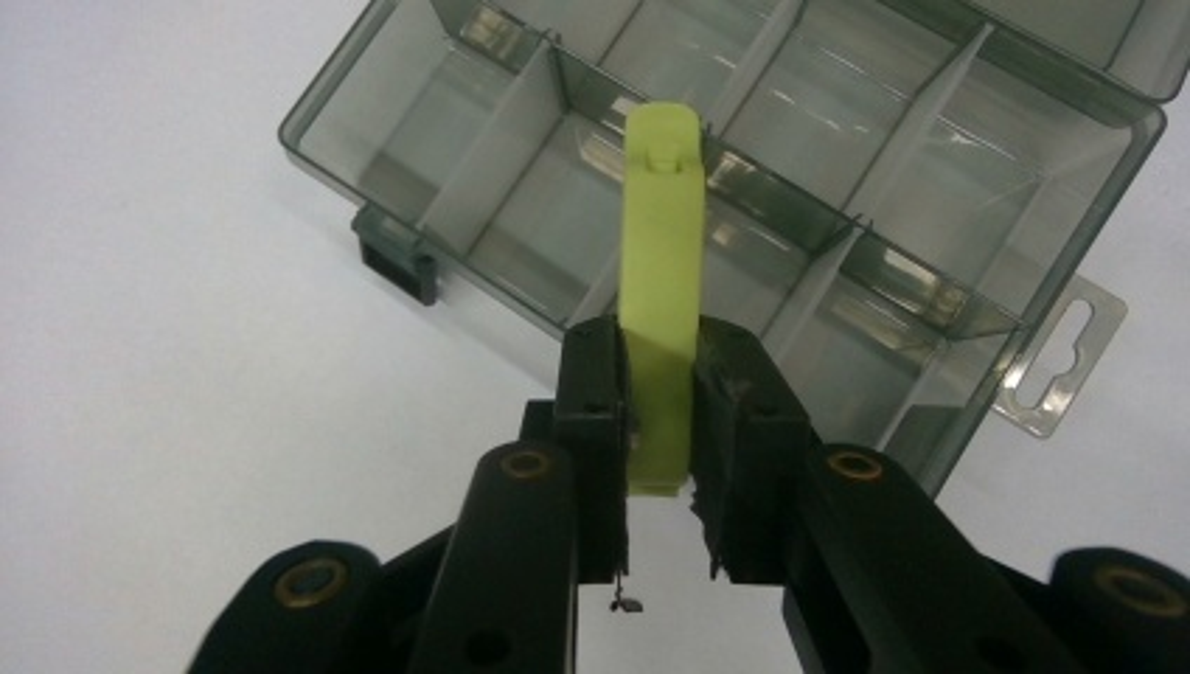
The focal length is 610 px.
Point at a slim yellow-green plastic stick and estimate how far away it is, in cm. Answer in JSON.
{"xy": [663, 139], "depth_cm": 8.5}
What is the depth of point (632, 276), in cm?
8.2
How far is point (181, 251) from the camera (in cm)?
20.9
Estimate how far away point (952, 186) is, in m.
0.194
